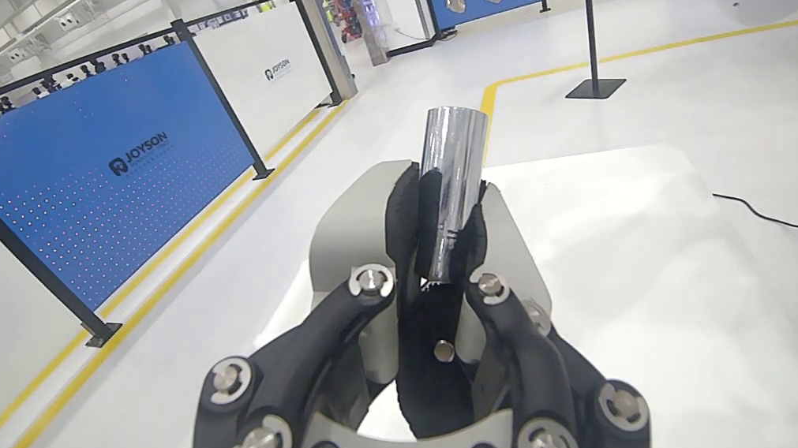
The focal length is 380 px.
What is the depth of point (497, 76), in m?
3.185
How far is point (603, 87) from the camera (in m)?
2.395
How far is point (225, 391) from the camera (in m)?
0.070
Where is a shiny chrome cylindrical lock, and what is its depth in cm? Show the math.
Position in the image: (455, 132)
Edge pixels: (437, 281), (459, 108)
Size in pixels = √((459 − 437)² + (281 − 108)²) = 174 px
True size ≈ 5.2 cm
Depth = focal length × true size ÷ size in pixels = 380 × 5.2 ÷ 174 = 11.4 cm
